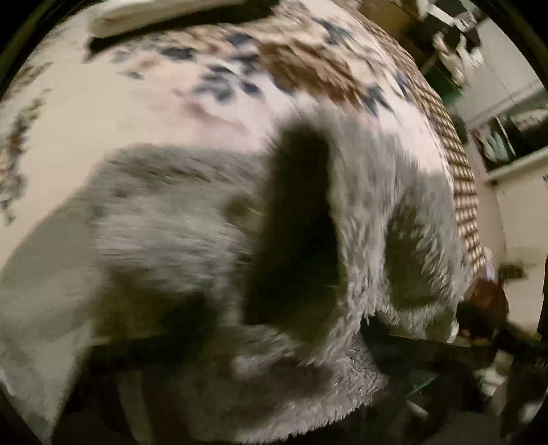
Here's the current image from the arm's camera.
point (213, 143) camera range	15.3 centimeters
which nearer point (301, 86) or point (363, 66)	point (301, 86)
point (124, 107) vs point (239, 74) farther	point (239, 74)
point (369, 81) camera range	22.0 centimeters
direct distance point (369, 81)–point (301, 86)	13.0 centimeters
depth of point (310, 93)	18.8 centimeters
